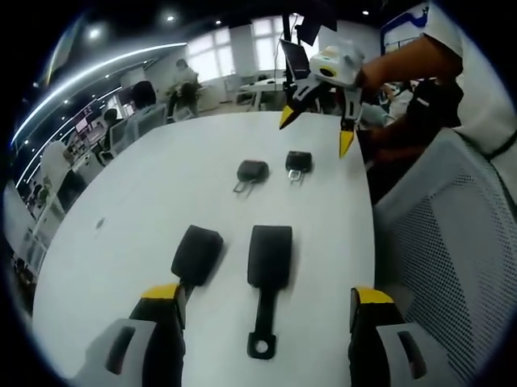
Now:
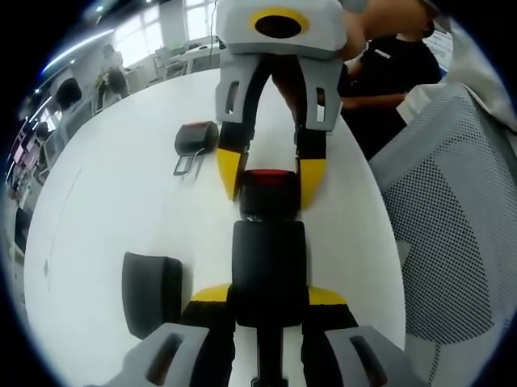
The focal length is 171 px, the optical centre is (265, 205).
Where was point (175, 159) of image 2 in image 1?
[235, 181]
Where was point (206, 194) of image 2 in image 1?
[250, 208]
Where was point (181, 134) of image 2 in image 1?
[242, 166]
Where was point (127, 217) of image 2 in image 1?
[193, 209]
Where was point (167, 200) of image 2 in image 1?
[224, 206]
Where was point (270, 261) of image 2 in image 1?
[272, 247]
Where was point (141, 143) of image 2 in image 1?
[212, 163]
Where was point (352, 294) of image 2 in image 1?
[325, 294]
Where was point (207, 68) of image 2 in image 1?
[273, 105]
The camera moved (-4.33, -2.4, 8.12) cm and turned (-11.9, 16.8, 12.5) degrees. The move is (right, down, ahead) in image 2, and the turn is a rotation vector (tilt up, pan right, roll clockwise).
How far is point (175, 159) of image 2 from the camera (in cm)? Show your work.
Match in image 1: (235, 181)
Lens distortion: too large to triangulate
Depth ~ 19.4 cm
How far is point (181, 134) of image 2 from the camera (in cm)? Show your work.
Match in image 1: (242, 166)
Lens distortion: too large to triangulate
Depth ~ 18.2 cm
